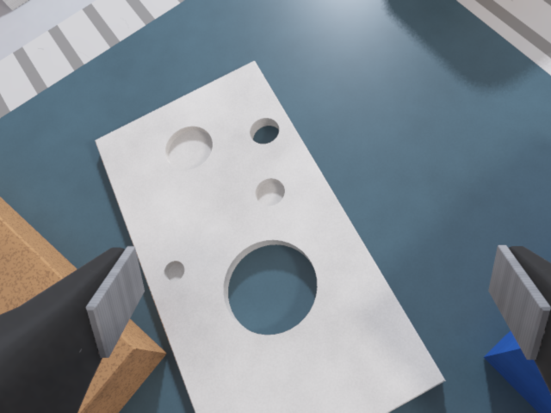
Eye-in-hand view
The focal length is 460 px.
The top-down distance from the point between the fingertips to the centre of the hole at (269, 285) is 3.5 cm.
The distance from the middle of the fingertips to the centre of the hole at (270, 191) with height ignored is 7.3 cm.
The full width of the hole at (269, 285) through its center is 4.7 cm.
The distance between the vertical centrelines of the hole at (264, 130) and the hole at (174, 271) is 9.1 cm.
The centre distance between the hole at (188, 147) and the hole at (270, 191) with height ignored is 5.7 cm.
